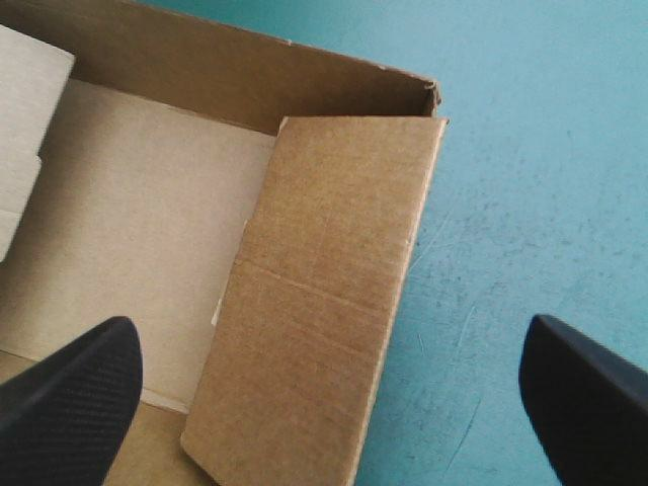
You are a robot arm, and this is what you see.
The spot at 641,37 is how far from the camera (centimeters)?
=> The depth of the spot at 641,37 is 32.6 centimeters.
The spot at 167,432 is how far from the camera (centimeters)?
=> The depth of the spot at 167,432 is 27.3 centimeters.
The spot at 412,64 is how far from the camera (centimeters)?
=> The depth of the spot at 412,64 is 33.0 centimeters.
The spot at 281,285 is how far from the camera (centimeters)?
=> The depth of the spot at 281,285 is 23.6 centimeters.
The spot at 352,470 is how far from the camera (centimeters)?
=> The depth of the spot at 352,470 is 18.4 centimeters.
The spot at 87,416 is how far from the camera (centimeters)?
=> The depth of the spot at 87,416 is 9.8 centimeters.
